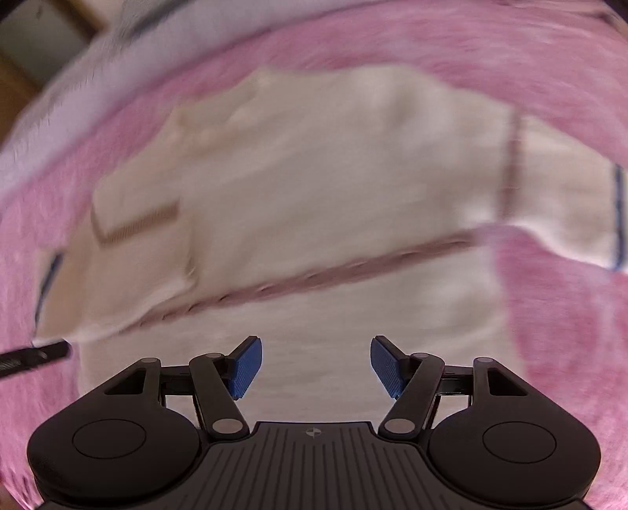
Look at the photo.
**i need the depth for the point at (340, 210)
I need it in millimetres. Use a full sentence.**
The depth of the point at (340, 210) is 232 millimetres.

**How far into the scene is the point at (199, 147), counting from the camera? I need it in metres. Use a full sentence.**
From where the picture was taken, the point at (199, 147) is about 0.294 metres away.

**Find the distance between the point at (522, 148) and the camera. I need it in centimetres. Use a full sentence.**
The range from the camera to the point at (522, 148) is 20.9 centimetres.

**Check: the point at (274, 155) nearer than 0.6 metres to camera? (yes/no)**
Yes

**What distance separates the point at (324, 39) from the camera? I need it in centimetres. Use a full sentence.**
The point at (324, 39) appears at a camera distance of 30.6 centimetres.

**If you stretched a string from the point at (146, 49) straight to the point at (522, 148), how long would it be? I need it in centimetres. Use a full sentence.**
distance from the point at (146, 49) to the point at (522, 148) is roughly 56.3 centimetres

